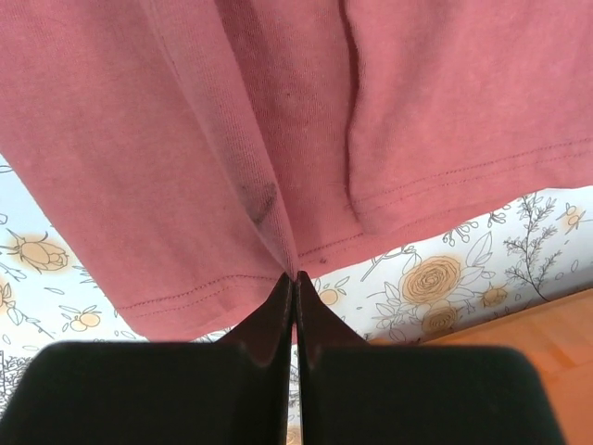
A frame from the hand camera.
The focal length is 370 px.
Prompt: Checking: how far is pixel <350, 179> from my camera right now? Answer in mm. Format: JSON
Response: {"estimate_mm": 167}

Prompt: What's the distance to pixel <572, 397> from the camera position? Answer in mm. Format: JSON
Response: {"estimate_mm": 178}

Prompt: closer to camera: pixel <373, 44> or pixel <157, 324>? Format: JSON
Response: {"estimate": "pixel <373, 44>"}

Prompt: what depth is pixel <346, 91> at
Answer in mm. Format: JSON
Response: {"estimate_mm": 149}

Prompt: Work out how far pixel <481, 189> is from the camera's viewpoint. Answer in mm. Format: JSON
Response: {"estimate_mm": 184}

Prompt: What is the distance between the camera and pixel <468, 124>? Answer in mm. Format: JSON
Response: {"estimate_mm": 166}

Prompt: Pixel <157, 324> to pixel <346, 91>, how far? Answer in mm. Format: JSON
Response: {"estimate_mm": 147}

